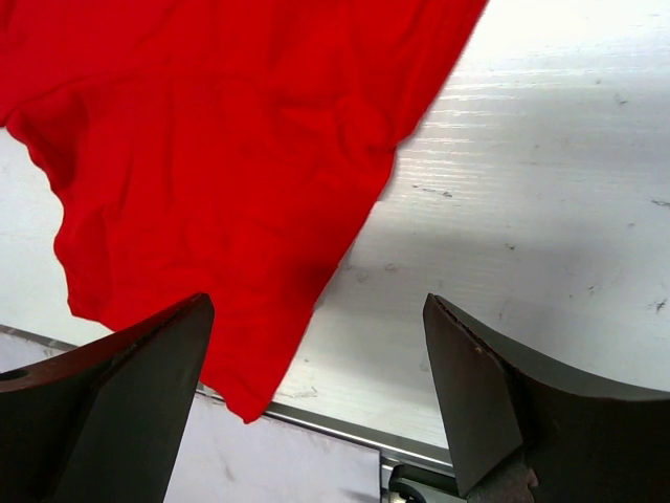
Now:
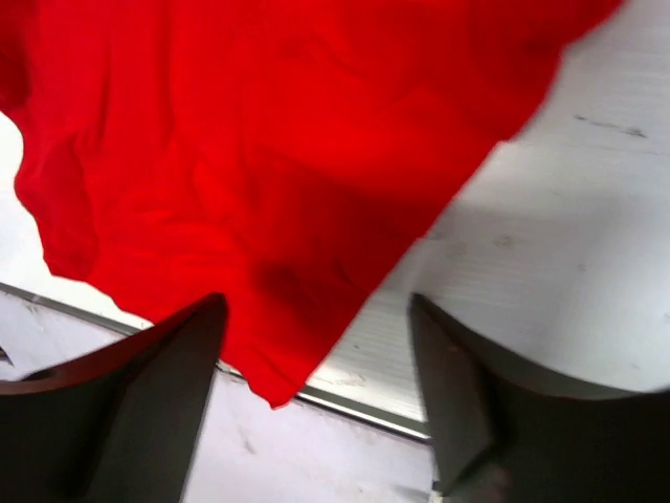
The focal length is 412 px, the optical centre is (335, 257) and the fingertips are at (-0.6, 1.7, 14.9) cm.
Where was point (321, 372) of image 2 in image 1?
[282, 387]
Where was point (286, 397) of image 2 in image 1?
[256, 413]
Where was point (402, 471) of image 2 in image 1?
[354, 478]
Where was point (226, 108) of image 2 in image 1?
[209, 185]
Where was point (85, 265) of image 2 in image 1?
[99, 307]
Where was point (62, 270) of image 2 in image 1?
[81, 311]
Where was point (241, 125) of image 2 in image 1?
[218, 196]
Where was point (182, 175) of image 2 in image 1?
[178, 232]
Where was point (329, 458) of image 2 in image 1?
[295, 474]
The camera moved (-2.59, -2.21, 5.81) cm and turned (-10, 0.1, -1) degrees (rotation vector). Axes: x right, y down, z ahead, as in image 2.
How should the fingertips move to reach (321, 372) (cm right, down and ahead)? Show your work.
In image 1: (282, 387)
Lens distortion: small
Corrected for the turn = (282, 387) rotated by (10, -0.1, 1) degrees = (282, 310)
Disparity in y = 310 − 372 = -62 px
Pixels from centre = 310 − 257 = 53 px
Depth = (focal length × move down − pixels from centre × move ahead) / disparity = (412 × (-2.21) − 53 × 5.81) / (-62) = (-910.52 − 307.93) / (-62) = -1218.45 / (-62) = 19.7 cm
Right of the camera = (x − centre x) × depth / focal length = (321 − 335) × 19.7 / 412 = -0.7 cm
Down from the camera = (y − centre y) × depth / focal length = (372 − 257) × 19.7 / 412 = 5.5 cm
Offset = (right, down, depth) − fingertips = (-0.7, 5.5, 19.7) − (-0.6, 1.7, 14.9) = (-0.1, 3.8, 4.8) cm
Between the fingers? no
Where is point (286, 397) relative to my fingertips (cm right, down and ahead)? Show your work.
In image 1: (256, 413)
Lens distortion: small
Corrected for the turn = (256, 413) rotated by (10, -0.1, 1) degrees = (257, 334)
Disparity in y = 334 − 397 = -63 px
Pixels from centre = 334 − 257 = 77 px
Depth = (focal length × move down − pixels from centre × move ahead) / disparity = (412 × (-2.21) − 77 × 5.81) / (-63) = (-910.52 − 447.37) / (-63) = -1357.89 / (-63) = 21.6 cm
Right of the camera = (x − centre x) × depth / focal length = (286 − 335) × 21.6 / 412 = -2.6 cm
Down from the camera = (y − centre y) × depth / focal length = (397 − 257) × 21.6 / 412 = 7.3 cm
Offset = (right, down, depth) − fingertips = (-2.6, 7.3, 21.6) − (-0.6, 1.7, 14.9) = (-2.0, 5.6, 6.7) cm
Between the fingers? no
